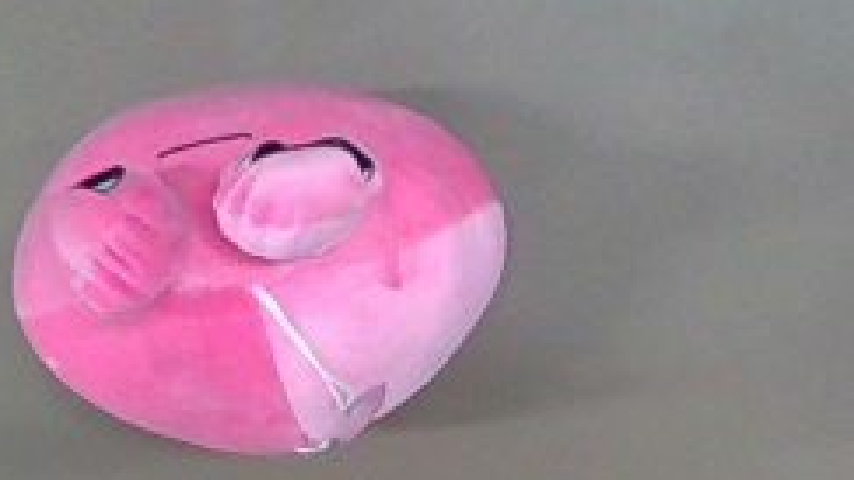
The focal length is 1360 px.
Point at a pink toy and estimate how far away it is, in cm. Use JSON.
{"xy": [250, 264], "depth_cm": 45.9}
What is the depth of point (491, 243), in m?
0.541
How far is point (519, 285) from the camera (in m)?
0.616
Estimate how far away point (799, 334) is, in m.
0.620
